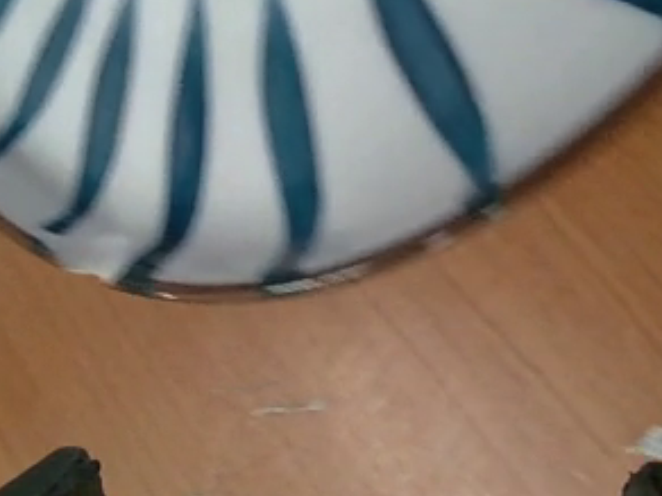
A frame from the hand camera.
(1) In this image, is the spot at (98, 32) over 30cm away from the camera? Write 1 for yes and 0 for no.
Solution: 0
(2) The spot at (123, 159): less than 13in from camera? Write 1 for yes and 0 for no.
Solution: 1
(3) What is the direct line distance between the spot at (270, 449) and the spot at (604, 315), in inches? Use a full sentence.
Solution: Going straight from the spot at (270, 449) to the spot at (604, 315) covers 3.5in.
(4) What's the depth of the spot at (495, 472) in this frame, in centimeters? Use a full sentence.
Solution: Seen from the camera, the spot at (495, 472) lies at a depth of 18.0cm.
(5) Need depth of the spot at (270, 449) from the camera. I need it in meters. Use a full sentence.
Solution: The camera sees the spot at (270, 449) at a depth of 0.214m.
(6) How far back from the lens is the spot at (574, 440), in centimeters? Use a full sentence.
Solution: The spot at (574, 440) lies at roughly 17.0cm from the camera.
